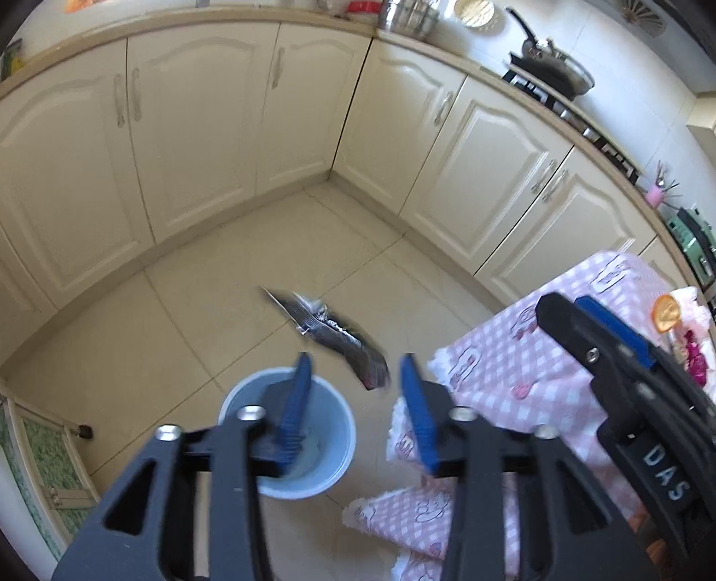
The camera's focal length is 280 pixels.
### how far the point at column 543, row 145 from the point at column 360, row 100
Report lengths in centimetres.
About 72.2 centimetres.

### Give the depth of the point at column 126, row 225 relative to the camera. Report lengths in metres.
About 0.615 metres.

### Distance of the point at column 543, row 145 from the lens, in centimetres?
About 66.0 centimetres.

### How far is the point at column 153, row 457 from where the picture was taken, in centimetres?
About 5.3 centimetres.

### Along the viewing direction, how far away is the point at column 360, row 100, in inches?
About 38.4 inches.

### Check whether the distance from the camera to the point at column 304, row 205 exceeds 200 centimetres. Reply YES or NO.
NO.

